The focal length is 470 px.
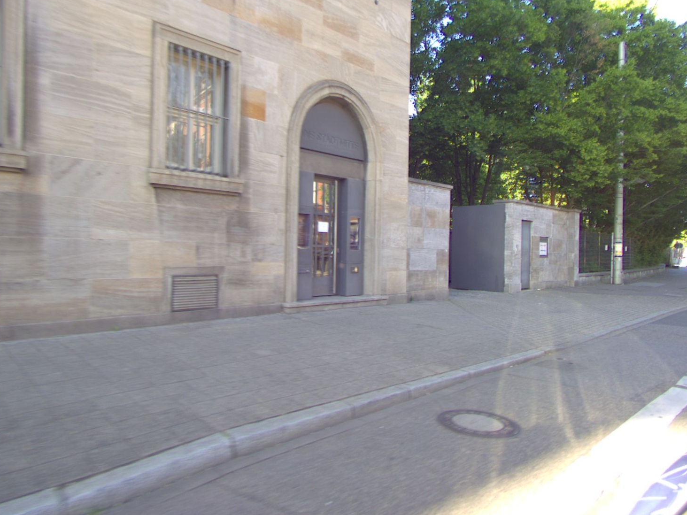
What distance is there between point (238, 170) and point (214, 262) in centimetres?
162

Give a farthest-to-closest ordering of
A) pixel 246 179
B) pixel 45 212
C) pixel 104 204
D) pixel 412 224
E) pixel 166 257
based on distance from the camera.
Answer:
pixel 412 224
pixel 246 179
pixel 166 257
pixel 104 204
pixel 45 212

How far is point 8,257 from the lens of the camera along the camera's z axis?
18.2 ft

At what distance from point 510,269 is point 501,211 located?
76.0 inches

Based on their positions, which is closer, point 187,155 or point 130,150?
point 130,150

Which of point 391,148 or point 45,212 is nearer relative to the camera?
point 45,212

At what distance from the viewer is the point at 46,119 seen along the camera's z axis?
5806mm

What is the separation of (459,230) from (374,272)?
8.22m

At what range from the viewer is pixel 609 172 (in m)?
20.2

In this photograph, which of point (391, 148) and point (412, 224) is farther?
point (412, 224)

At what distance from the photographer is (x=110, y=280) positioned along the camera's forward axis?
6486 millimetres

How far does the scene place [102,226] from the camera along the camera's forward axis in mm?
6375

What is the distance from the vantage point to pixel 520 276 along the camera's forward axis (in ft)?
56.0

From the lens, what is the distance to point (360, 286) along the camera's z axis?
10.8 metres

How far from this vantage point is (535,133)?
18590mm

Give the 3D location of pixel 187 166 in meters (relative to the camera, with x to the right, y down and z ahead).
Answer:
(-2.51, -1.40, 7.23)

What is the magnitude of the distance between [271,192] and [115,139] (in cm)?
292

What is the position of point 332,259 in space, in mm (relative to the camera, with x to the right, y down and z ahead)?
(-267, 50, 10415)

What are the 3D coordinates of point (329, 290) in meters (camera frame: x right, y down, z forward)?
(-0.32, 0.71, 10.38)

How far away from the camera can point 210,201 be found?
25.1 feet

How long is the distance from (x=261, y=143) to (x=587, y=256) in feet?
63.6

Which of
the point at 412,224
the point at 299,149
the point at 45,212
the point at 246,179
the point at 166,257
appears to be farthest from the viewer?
the point at 412,224

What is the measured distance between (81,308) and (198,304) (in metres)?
1.83
